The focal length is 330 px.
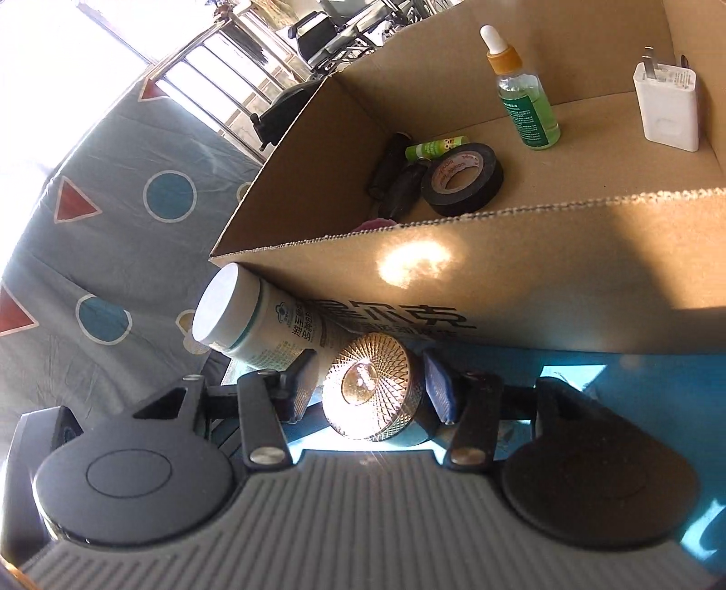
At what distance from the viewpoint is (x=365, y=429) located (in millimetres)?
128

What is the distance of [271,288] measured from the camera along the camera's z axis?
7.81 inches

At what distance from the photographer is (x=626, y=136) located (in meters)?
0.18

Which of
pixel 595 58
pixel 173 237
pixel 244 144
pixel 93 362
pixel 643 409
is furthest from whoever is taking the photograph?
pixel 244 144

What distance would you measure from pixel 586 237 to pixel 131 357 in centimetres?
131.1

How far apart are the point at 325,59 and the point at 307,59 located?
0.12 metres

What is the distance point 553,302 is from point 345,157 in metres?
0.24

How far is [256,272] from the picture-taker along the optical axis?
20.4 cm

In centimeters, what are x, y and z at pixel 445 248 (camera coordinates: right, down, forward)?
(2.5, -0.9, 10.8)

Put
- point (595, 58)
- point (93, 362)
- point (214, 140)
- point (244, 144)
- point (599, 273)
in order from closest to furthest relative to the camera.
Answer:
point (599, 273) < point (595, 58) < point (93, 362) < point (214, 140) < point (244, 144)

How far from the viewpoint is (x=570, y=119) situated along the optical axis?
0.726ft

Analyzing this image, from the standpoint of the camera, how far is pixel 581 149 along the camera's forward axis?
0.667ft

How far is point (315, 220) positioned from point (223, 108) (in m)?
1.49

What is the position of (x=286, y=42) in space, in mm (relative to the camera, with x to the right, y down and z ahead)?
(-469, -1365, 1609)

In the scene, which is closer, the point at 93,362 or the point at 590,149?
the point at 590,149

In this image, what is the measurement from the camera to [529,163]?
0.761 feet

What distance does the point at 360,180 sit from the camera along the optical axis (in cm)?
31.5

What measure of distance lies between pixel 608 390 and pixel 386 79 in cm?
30.4

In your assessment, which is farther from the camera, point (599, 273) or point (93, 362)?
point (93, 362)

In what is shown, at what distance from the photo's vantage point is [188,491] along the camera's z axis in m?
0.04

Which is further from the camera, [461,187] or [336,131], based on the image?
[336,131]

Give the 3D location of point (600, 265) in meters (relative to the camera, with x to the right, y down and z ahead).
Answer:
(0.070, -0.003, 0.085)

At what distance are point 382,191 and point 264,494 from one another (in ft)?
0.98
